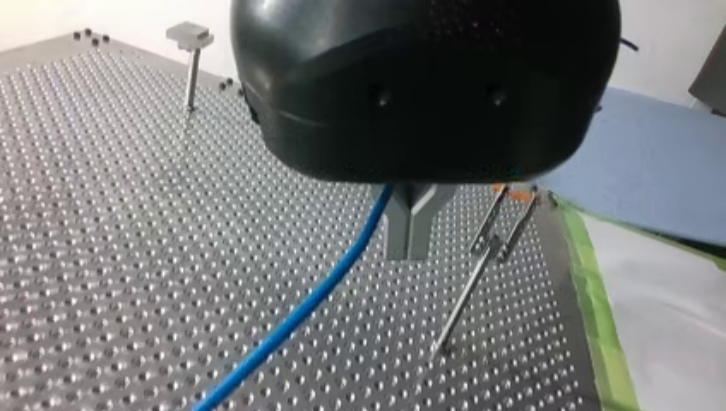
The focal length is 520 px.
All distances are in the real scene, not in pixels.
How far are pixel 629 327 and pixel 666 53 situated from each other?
3.448 feet

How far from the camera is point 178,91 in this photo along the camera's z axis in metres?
0.76

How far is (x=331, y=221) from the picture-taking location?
1.933 feet

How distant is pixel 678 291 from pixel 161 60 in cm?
84.9

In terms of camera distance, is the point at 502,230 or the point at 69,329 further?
the point at 502,230

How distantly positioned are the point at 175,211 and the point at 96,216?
7.1 cm

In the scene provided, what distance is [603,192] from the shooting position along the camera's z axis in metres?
0.93

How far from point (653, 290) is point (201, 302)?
0.58 metres

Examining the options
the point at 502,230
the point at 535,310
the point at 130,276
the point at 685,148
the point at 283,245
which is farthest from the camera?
the point at 685,148

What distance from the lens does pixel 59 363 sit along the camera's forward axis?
0.34m

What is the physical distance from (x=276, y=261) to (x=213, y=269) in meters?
0.06

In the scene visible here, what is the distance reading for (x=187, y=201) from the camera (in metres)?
0.54

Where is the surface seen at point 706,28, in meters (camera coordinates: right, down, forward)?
(0.853, -0.489, 1.313)

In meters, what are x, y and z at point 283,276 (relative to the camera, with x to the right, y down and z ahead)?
(-0.080, 0.052, 0.489)

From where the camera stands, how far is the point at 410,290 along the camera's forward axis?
1.723 ft

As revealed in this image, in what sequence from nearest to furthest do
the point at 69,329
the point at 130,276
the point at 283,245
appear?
1. the point at 69,329
2. the point at 130,276
3. the point at 283,245

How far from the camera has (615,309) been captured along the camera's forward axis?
0.62 metres

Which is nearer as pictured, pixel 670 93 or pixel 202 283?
pixel 202 283

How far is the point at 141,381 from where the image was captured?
13.90 inches

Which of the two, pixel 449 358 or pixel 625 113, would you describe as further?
pixel 625 113

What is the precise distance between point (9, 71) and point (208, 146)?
27.2 cm

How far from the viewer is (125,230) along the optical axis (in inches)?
18.64

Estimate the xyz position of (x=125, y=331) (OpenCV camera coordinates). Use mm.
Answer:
(-178, 80, 382)
